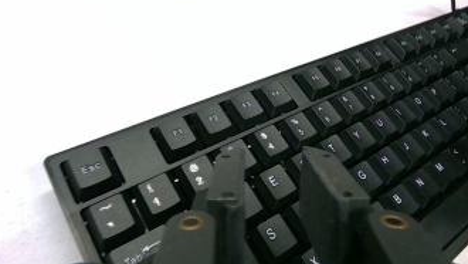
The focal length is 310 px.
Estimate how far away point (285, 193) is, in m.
0.136
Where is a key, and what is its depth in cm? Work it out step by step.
Location: (176, 139)
Edge pixels: (167, 123), (184, 157)
Size in pixels = √((184 - 167)² + (157 - 123)²) = 38 px
True size ≈ 1.7 cm
Depth = focal length · true size / size in pixels = 310 · 1.7 / 38 = 13.9 cm
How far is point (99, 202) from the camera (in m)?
0.117
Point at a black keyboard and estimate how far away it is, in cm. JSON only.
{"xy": [397, 104], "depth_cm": 18.1}
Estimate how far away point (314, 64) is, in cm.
18.5
